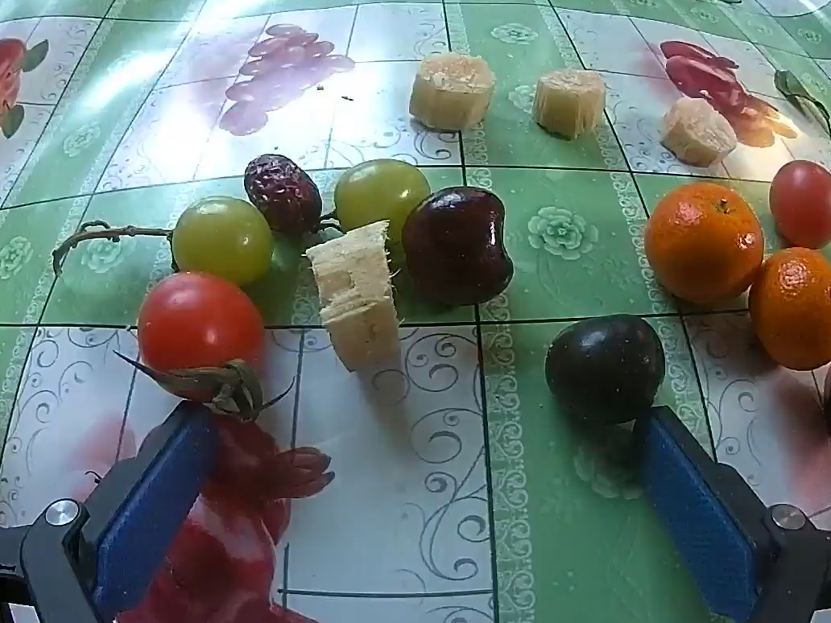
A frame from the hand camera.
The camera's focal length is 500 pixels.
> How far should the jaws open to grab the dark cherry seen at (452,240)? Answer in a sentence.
That'd be about 0.024 m.
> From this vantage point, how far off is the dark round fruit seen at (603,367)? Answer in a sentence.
The depth is 0.103 m.
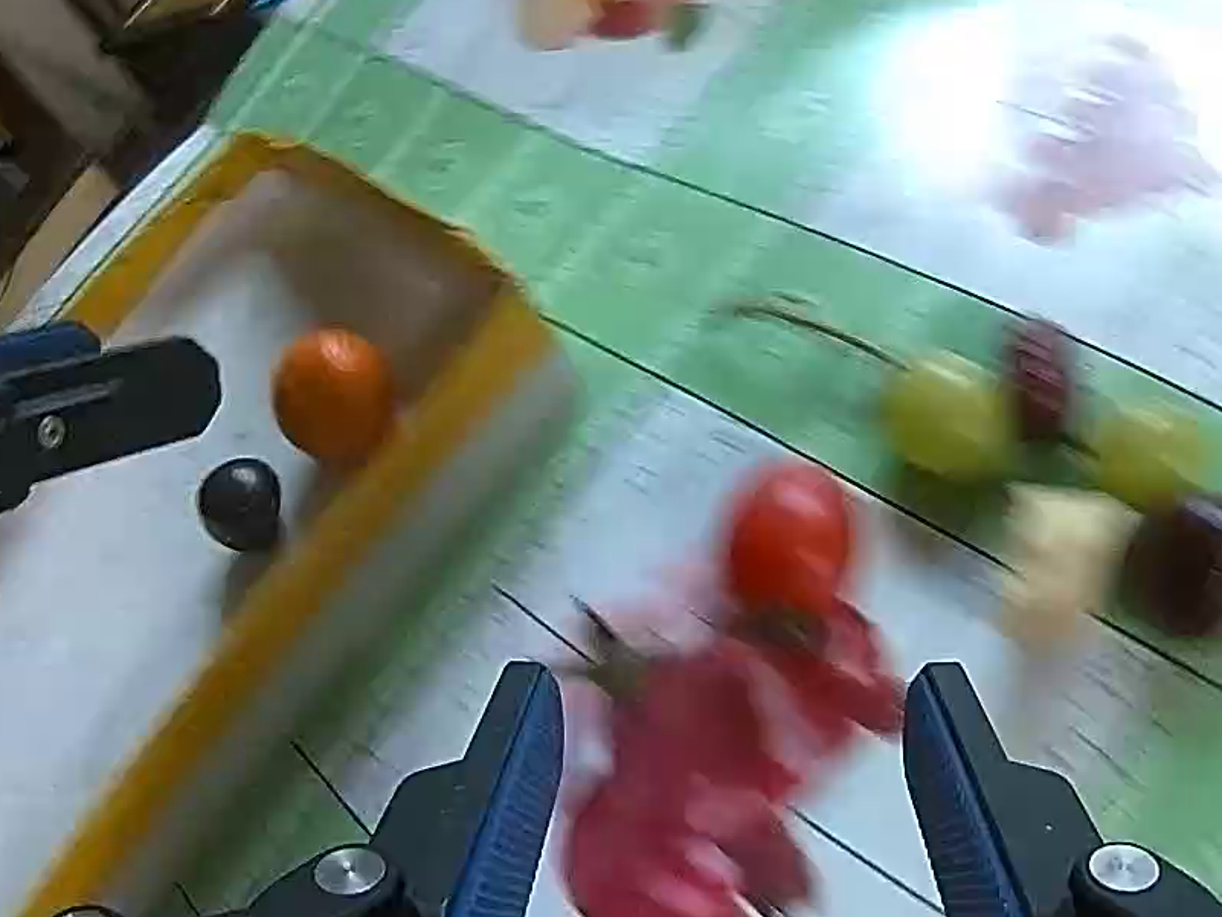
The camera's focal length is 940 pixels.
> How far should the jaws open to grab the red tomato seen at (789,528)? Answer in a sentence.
That'd be about 0.026 m.
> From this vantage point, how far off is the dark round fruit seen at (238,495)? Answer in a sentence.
The depth is 0.242 m.
